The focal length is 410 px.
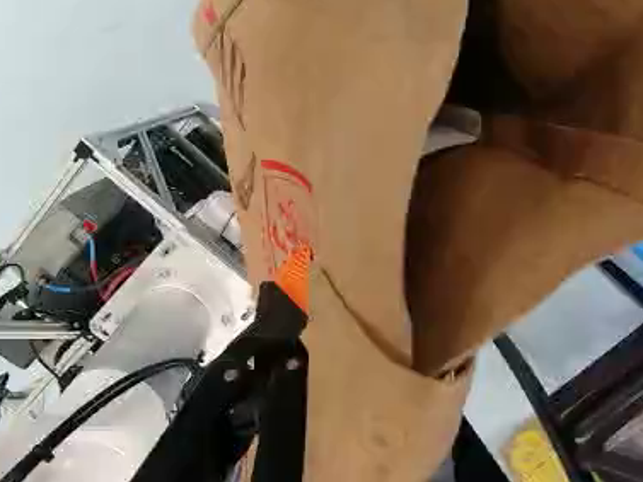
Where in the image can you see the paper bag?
(352, 34)

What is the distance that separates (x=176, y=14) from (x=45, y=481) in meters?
0.98

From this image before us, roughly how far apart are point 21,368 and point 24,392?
7.1 cm

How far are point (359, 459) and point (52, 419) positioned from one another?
410mm

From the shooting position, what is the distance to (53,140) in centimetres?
110.8

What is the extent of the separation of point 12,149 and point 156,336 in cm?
96.1

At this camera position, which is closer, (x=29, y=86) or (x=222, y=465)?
(x=222, y=465)

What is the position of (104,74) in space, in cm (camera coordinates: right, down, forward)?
(-57.1, -44.1, 102.8)

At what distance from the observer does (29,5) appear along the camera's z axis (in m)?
0.96

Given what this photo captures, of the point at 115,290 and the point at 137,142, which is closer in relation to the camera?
the point at 137,142

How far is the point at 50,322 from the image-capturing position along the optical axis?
0.68 metres

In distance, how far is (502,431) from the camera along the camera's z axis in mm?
1510

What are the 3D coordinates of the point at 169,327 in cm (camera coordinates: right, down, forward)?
(-20.6, 11.7, 56.5)

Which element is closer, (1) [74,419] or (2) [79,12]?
(1) [74,419]

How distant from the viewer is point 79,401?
43.5 cm

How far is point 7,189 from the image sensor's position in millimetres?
1172

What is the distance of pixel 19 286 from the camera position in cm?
68.3

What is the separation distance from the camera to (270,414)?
11.7 centimetres
